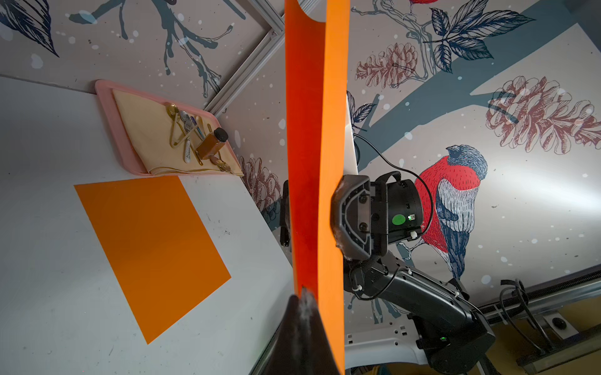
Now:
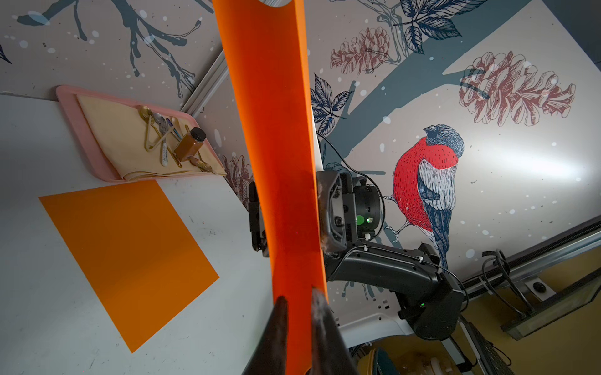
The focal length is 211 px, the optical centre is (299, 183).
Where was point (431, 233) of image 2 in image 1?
[446, 254]
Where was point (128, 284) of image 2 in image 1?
[147, 276]
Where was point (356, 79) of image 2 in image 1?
[380, 93]
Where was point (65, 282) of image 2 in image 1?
[92, 268]
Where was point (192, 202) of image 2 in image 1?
[210, 200]
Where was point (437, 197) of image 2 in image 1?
[455, 218]
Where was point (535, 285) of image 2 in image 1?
[555, 320]
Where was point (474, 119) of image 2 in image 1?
[500, 143]
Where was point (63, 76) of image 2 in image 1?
[102, 71]
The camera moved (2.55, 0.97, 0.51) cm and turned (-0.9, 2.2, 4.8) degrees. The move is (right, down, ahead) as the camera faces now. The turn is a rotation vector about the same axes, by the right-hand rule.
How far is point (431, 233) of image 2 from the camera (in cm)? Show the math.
In image 1: (446, 254)
Lens distortion: small
Without the rotation = (446, 254) rotated by (0.9, -2.2, -4.8) degrees = (439, 237)
Shift in x = 439 - 431 = 8 px, too small to triangulate
Depth ≈ 64.2 cm
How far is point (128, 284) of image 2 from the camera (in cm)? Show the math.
In image 1: (147, 276)
Lens distortion: small
Without the rotation = (147, 276) rotated by (0.9, -2.2, -4.8) degrees = (144, 288)
Shift in x = 144 - 128 = 16 px
Pixels from centre = 144 - 299 = -155 px
Depth = (focal length · move right - pixels from centre · move ahead) / shift = (211 · 2.55 - (-155) · 0.51) / 16 = (538.05 - (-79.05)) / 16 = 617.1 / 16 = 38.6 cm
